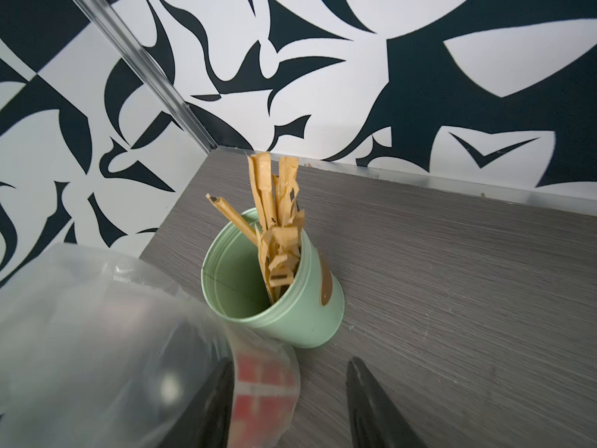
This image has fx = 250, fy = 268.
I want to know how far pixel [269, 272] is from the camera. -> It's roughly 8.0 inches from the lens.
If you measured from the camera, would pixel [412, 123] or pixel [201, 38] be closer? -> Pixel [412, 123], it seems.
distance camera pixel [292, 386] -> Looks like 11.3 inches.
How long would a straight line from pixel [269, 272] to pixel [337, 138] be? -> roughly 11.8 inches
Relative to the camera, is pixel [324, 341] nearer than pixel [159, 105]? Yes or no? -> yes
